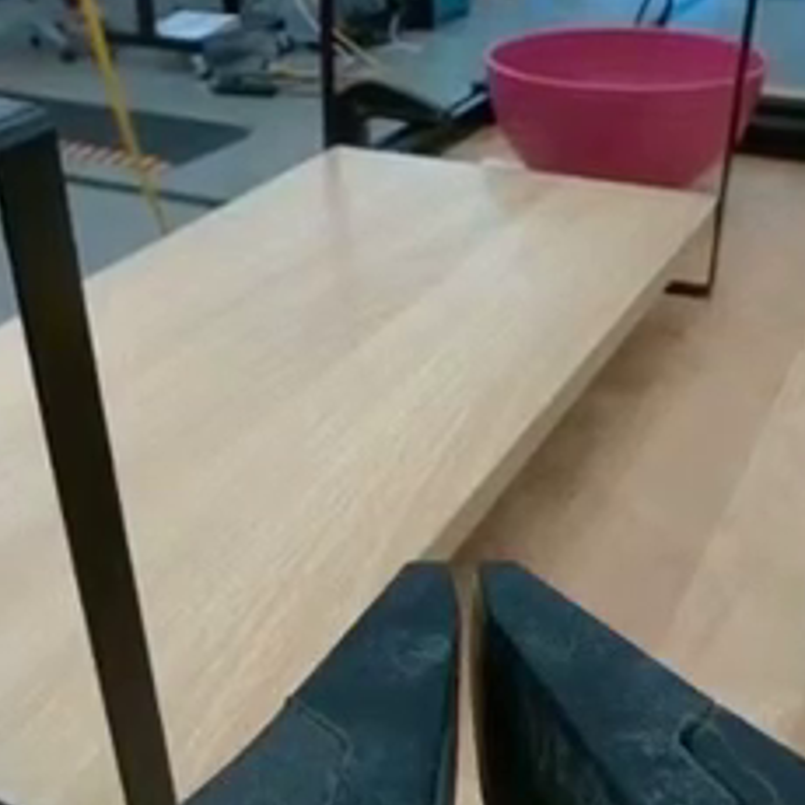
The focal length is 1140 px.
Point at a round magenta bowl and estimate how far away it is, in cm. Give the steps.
Position in the image: (610, 92)
Edges: (492, 91), (729, 113)
Apparent size = √((729 - 492)² + (113 - 91)²) = 238 px
True size ≈ 11.8 cm
Distance from the camera = focal length · true size / apparent size = 1140 · 11.8 / 238 = 56.5 cm
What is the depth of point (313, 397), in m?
0.356
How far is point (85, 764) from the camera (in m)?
0.224
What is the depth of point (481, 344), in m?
0.385
